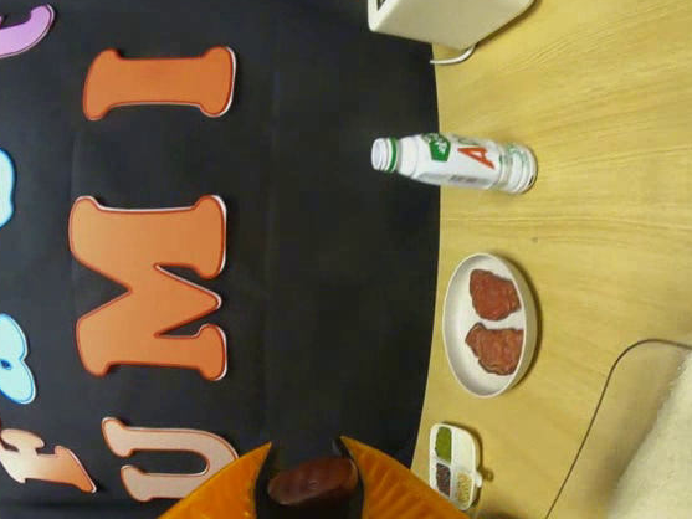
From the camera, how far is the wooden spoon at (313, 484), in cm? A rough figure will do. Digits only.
9
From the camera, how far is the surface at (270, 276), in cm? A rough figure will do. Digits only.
70
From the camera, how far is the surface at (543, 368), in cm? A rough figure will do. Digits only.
39
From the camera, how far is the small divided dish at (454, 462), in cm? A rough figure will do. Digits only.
53
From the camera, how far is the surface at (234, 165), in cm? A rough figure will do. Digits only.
66
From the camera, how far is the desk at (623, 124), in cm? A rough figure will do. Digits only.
26
